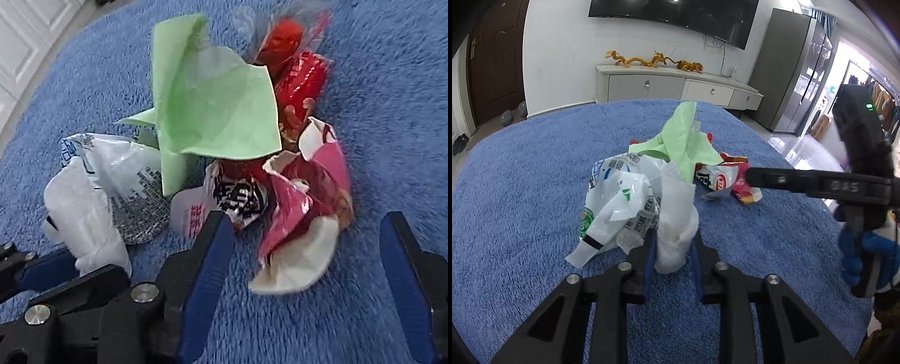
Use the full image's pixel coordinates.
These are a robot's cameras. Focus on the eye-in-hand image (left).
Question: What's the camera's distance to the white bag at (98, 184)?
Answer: 18.8 centimetres

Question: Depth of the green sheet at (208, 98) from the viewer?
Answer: 16.3 centimetres

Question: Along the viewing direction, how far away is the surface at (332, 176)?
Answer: 13.8 centimetres

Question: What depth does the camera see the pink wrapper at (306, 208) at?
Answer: 13.4 centimetres

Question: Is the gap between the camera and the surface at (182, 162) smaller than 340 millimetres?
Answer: Yes

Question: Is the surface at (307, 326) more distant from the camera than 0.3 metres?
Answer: No

